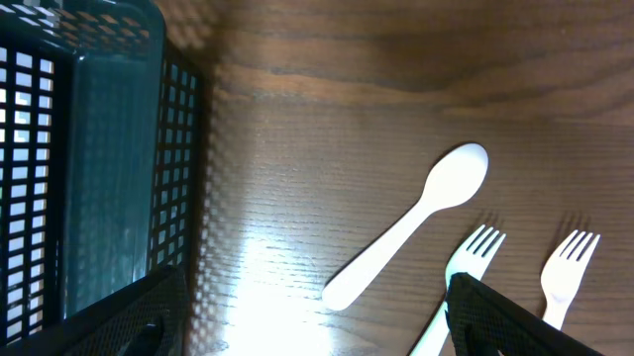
**Question:** Is the pale fork located at column 565, row 268 positioned to the left or right of the gripper in this frame?
**Answer:** Right.

**Question:** What's the approach distance from the fingertips to the white spoon located at column 457, row 174?
**Answer:** 13.6 cm.

**Question:** How far does the hand have to reach forward to get level with the pale fork located at column 565, row 268?
**Answer:** 10.9 cm.

**Question:** For alignment with the white spoon located at column 457, row 174, would you move the gripper left or right?
**Answer:** Right.

